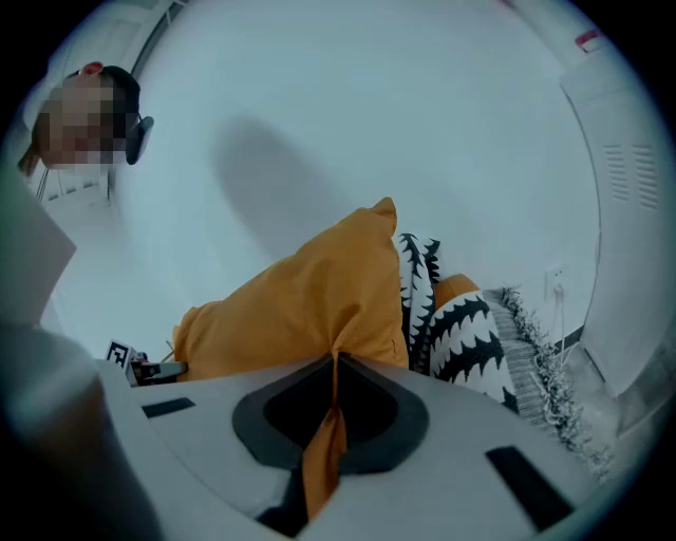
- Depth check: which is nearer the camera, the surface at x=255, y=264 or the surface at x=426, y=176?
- the surface at x=426, y=176
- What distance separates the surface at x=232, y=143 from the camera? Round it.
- 0.30 metres
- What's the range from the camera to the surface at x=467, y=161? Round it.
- 0.20 metres
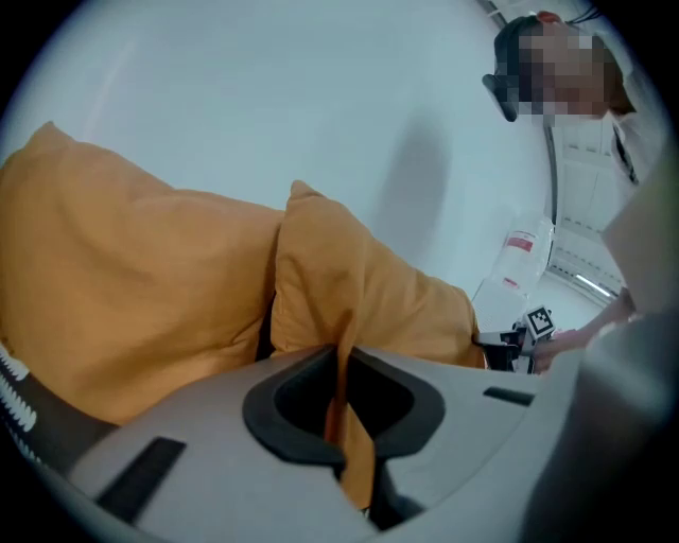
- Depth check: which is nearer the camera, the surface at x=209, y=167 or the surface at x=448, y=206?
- the surface at x=209, y=167
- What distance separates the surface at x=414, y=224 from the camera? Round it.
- 0.43 metres
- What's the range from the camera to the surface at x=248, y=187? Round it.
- 0.27 metres
